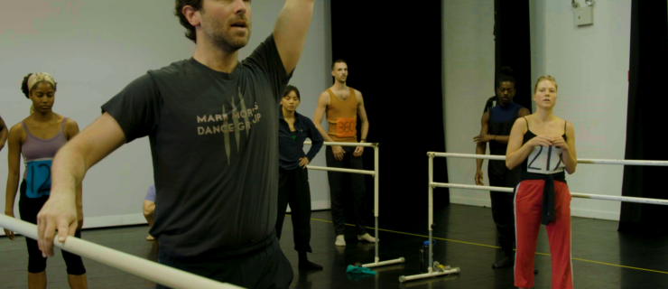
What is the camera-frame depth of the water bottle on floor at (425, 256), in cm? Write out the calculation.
Opposite edges: (433, 239), (423, 272)
Physical size across the line of sight: about 23.3 cm
Apparent size = sqrt((433 - 423)^2 + (272 - 239)^2) = 34 px
Focal length: about 600 px
Distance = focal length * physical size / apparent size = 600 * 23.3 / 34 = 411.2 cm
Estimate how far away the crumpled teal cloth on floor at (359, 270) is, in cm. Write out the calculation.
Opposite edges: (346, 268), (376, 273)
Physical size across the line of sight: about 20.8 cm
Apparent size = sqrt((376 - 346)^2 + (273 - 268)^2) = 30 px
Distance = focal length * physical size / apparent size = 600 * 20.8 / 30 = 416.0 cm
